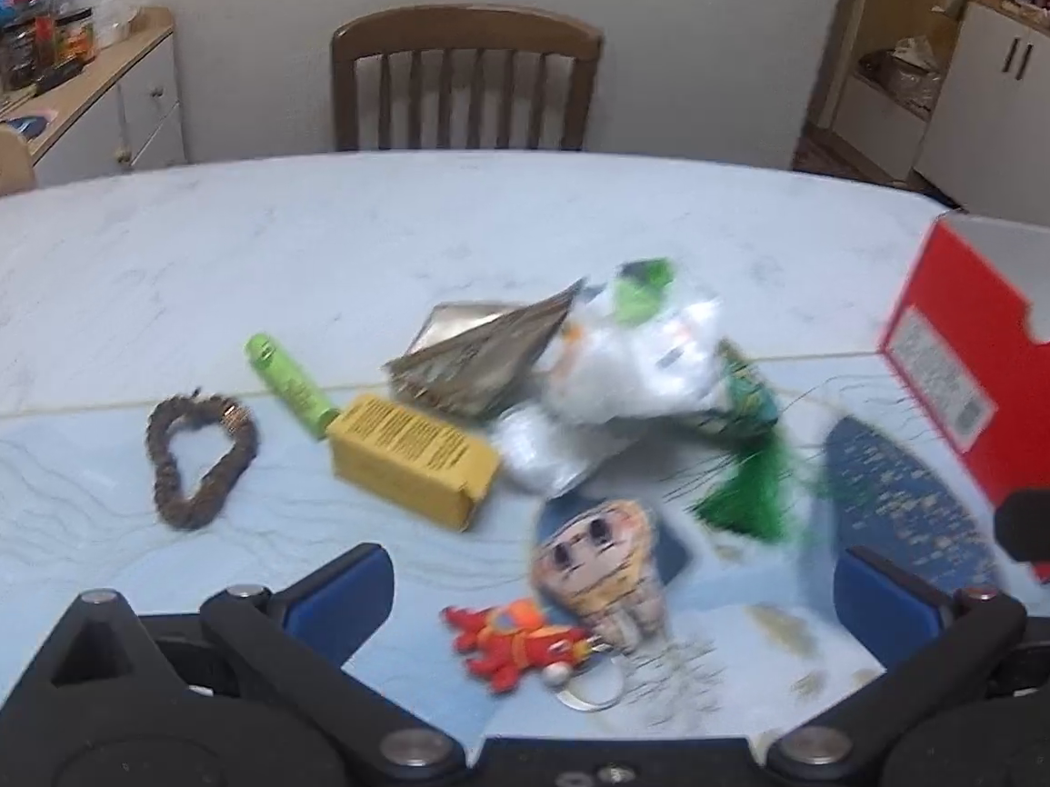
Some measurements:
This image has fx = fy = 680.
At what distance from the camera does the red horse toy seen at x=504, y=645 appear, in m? ~0.239 m
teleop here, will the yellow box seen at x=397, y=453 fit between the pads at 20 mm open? no
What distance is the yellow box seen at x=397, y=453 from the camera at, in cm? ~27.9 cm
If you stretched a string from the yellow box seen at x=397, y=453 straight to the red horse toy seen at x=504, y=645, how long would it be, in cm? ~9.5 cm
